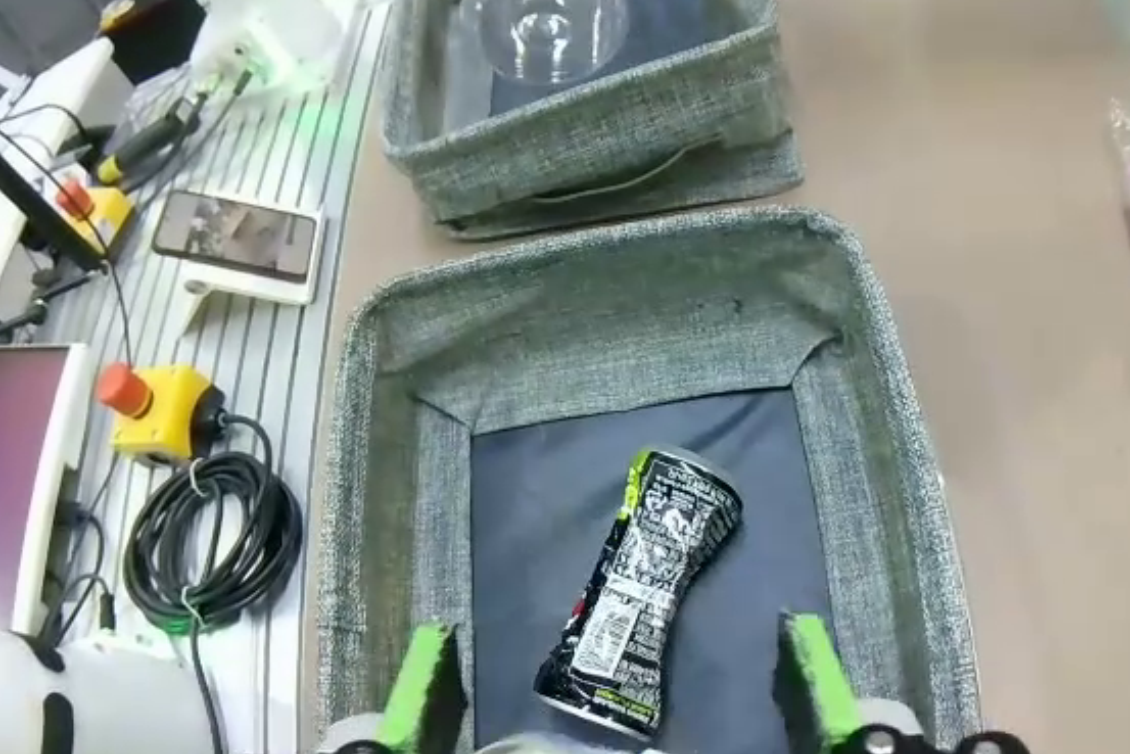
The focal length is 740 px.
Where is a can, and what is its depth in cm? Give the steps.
Position in the image: (601, 677)
Edges: (589, 720), (704, 463)
Apparent size = sqrt((704 - 589)^2 + (720 - 463)^2) = 282 px
True size: about 11.3 cm
Depth = focal length * true size / apparent size = 740 * 11.3 / 282 = 29.7 cm
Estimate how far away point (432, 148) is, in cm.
34.9
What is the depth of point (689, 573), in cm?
29.4
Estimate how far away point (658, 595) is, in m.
0.29
